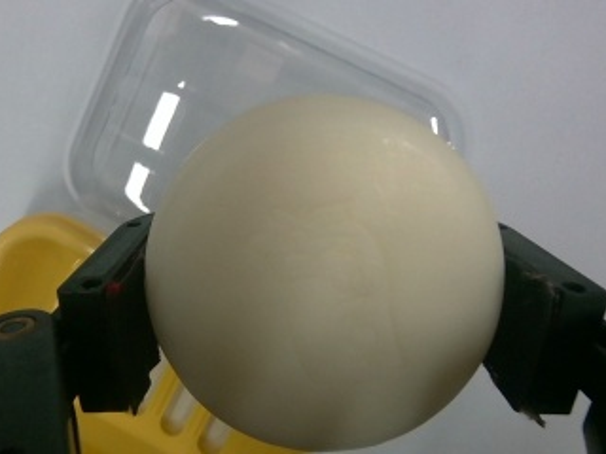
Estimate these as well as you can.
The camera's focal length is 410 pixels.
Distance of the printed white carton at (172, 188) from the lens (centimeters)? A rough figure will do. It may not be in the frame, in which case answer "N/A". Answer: N/A
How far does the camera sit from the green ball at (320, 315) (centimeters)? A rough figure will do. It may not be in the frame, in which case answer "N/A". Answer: N/A
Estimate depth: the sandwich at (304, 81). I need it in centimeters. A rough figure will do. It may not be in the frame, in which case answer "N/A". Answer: N/A
How far back from the lens is the yellow tray at (33, 260) (centimeters)? A rough figure will do. It may not be in the frame, in which case answer "N/A". Answer: 14
I want to know how far the cream ball at (324, 271) is from the camera. I need it in centimeters. A rough figure will do. It may not be in the frame, in which case answer "N/A". Answer: 7
